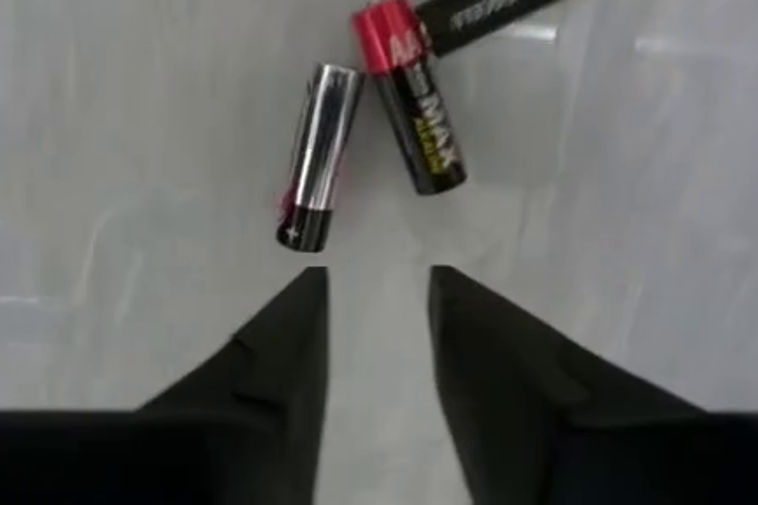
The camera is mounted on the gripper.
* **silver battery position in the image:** (318, 153)
